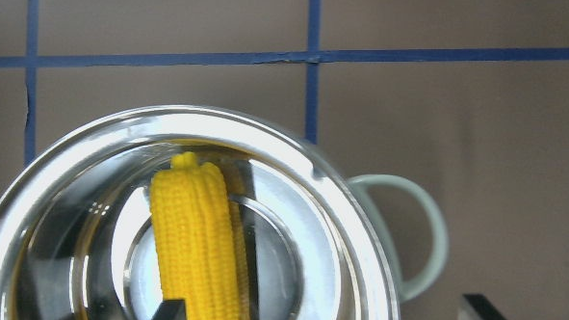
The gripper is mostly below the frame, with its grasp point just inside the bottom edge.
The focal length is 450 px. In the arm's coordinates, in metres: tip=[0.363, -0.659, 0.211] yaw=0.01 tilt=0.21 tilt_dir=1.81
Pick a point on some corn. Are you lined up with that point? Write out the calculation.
Corn: pixel (195, 235)
Going straight down, the gripper lands at: (317, 248)
Offset right in the picture ~ -0.076 m
Offset up in the picture ~ 0.015 m
Picture right, in the arm's axes = (cos(yaw), sin(yaw)) = (cos(0.01), sin(0.01)) = (1.000, 0.010)
Picture up, in the arm's axes = (-sin(yaw), cos(yaw)) = (-0.010, 1.000)
Move = offset right * picture right + offset up * picture up = -0.076 * (1.000, 0.010) + 0.015 * (-0.010, 1.000) = (-0.076, 0.014) m
Target = tip + move = (0.363, -0.659) + (-0.076, 0.014) = (0.287, -0.645) m
Distance to move = sqrt((-0.076)**2 + 0.014**2) = 0.077 m
Lined up (within 0.02 m)? 0.077 >= 0.02, so no
